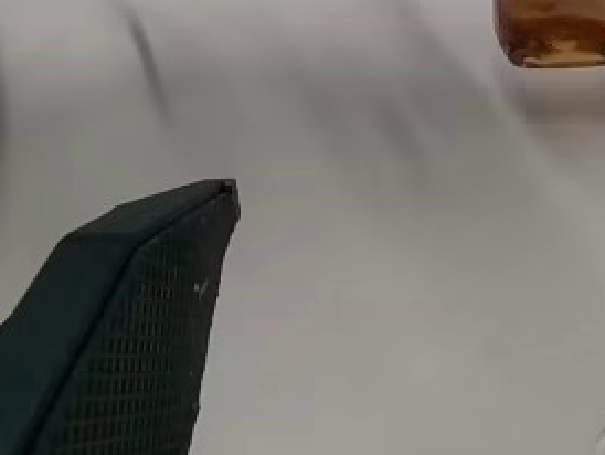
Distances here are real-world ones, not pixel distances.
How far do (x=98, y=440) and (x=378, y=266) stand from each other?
0.243 m

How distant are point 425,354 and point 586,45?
0.555 feet

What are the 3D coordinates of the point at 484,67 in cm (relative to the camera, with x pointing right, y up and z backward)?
(8.4, 7.4, -39.2)

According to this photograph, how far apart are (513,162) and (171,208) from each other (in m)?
0.278

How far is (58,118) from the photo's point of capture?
36.0 cm

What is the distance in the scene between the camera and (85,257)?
0.080 meters

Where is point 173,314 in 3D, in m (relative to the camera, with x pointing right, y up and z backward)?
(-0.012, -0.008, -0.086)

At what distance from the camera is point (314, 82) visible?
379mm

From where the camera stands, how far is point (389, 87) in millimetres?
380

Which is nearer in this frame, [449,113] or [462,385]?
[462,385]

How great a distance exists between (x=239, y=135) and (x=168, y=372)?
0.900 feet

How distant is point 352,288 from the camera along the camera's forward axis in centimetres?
30.4

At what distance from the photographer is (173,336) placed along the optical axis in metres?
0.086

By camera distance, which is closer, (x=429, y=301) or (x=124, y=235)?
(x=124, y=235)

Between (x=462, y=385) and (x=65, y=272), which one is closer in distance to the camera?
(x=65, y=272)

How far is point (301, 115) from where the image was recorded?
365 mm

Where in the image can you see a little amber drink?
(564,20)

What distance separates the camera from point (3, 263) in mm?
310
